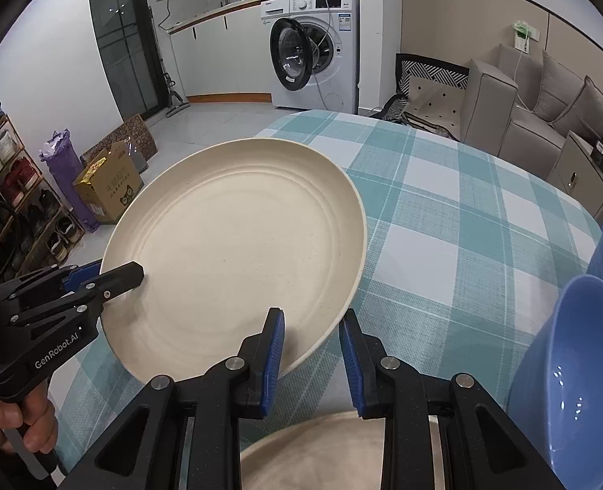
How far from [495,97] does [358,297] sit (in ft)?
3.754

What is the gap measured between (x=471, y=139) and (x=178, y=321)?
4.304 feet

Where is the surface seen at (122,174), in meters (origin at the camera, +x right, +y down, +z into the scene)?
(-0.917, -0.370, 1.001)

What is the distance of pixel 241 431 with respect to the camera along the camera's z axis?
13.8 cm

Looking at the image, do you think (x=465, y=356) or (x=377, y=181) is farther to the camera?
(x=377, y=181)

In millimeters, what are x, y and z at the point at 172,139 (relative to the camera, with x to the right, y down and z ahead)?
(-947, -777, 1549)

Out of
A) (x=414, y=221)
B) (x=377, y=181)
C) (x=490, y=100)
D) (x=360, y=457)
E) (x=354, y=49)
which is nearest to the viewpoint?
(x=360, y=457)

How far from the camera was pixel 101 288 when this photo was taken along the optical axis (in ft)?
0.398

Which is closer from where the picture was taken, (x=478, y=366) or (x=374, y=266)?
(x=478, y=366)

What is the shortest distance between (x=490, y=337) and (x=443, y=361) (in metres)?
0.053

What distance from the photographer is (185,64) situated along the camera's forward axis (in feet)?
5.694

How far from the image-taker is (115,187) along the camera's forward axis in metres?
0.964

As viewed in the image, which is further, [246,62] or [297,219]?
[246,62]

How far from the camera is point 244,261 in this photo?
0.160 meters

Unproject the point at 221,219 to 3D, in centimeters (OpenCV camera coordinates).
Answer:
(-6.1, -1.9, 18.2)

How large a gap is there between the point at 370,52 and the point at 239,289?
4.868 feet

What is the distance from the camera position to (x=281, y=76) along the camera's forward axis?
4.253 ft

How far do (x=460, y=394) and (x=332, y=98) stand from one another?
1624 millimetres

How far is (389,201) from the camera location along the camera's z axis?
0.267m

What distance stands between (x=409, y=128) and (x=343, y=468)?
1.571 ft

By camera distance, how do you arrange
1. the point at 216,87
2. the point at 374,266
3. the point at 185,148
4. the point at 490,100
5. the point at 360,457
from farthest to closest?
the point at 216,87 → the point at 185,148 → the point at 490,100 → the point at 374,266 → the point at 360,457

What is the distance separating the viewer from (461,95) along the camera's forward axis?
1.282 meters

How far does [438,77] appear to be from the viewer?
128.8cm
